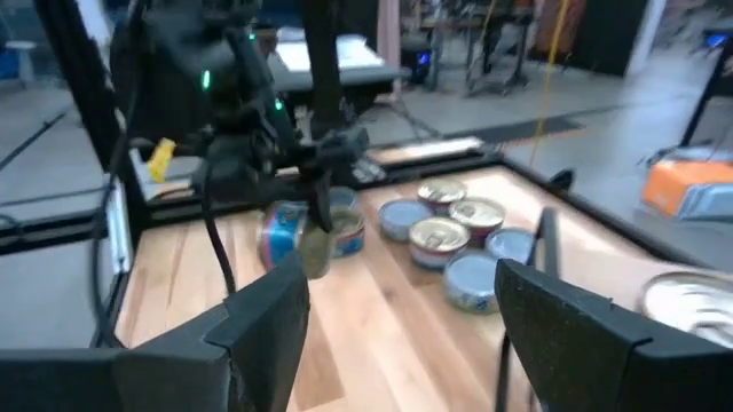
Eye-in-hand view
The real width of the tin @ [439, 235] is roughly 0.078 meters.
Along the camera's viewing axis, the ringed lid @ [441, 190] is 0.646 meters out.
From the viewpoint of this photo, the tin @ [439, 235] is 0.526 meters away.
